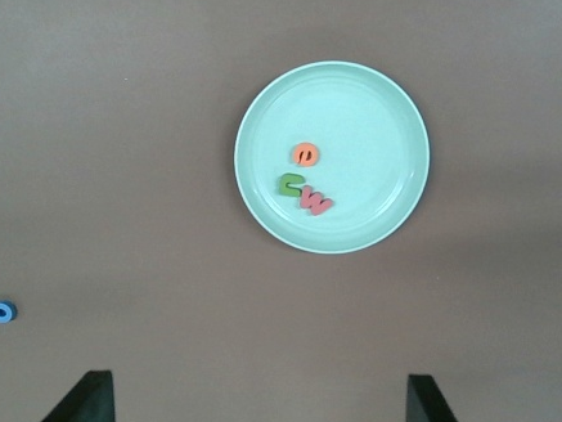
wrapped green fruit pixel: not in this picture
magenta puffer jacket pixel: magenta puffer jacket not visible
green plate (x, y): (378, 125)
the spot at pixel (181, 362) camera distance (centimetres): 60.2
